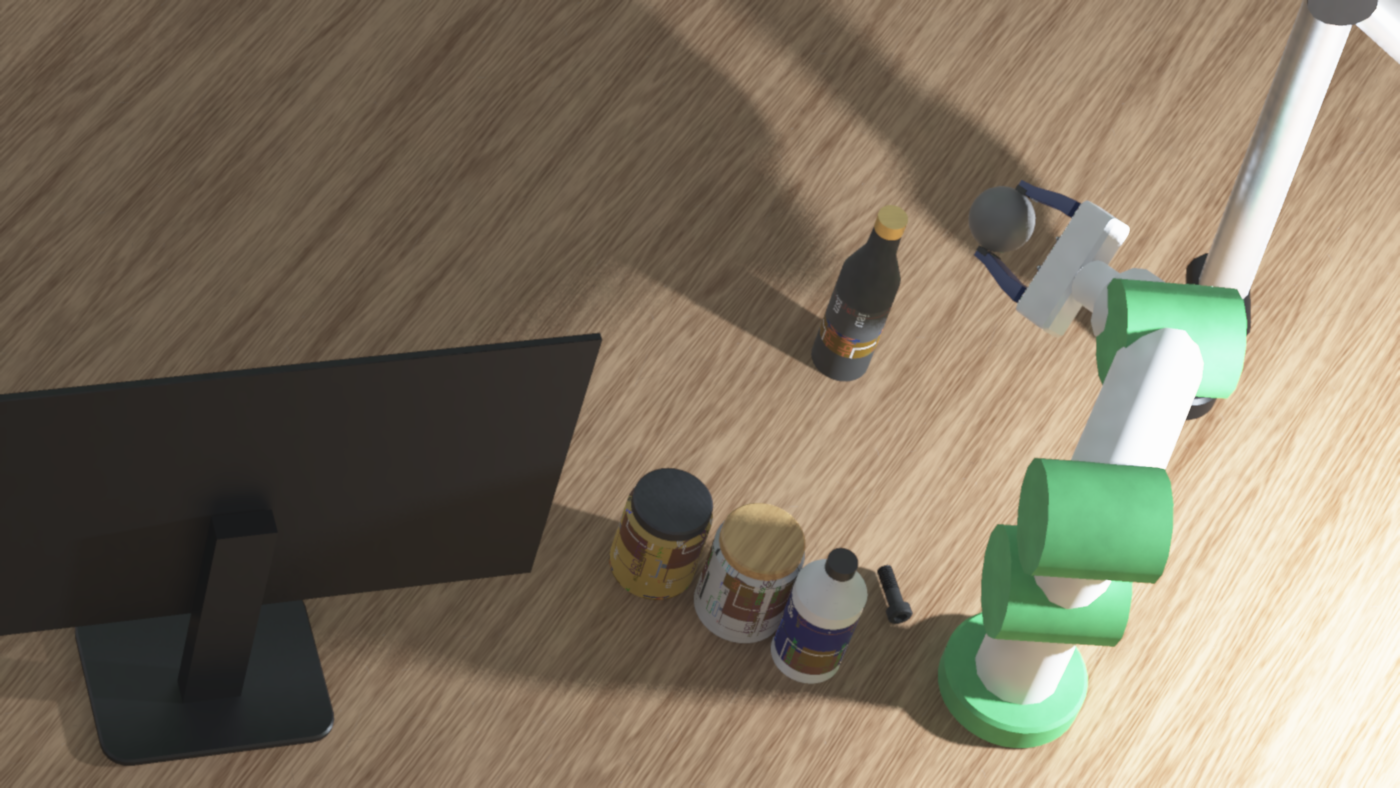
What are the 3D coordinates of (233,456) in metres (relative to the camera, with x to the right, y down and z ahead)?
(-0.403, 0.054, 4.013)

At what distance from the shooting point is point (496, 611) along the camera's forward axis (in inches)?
174.01

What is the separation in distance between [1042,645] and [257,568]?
75.6cm

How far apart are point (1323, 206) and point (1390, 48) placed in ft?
2.201

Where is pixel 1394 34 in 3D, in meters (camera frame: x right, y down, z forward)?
(0.638, -0.330, 4.263)

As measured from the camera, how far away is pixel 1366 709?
4558mm

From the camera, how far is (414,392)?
13.147ft

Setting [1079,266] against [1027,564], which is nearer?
[1027,564]

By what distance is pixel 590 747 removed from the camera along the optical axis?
4.351 metres

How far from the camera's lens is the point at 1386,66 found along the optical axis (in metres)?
5.079

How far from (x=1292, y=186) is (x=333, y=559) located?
1.277 m

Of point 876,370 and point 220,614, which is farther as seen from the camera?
point 876,370

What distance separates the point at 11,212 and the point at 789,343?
787mm

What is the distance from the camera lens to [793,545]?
14.383 ft

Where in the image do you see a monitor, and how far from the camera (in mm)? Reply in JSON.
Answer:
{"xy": [267, 521], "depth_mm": 4087}

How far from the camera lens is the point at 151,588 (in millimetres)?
4152

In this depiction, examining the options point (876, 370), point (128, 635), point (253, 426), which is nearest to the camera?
point (253, 426)

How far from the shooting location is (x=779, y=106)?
4.868 m
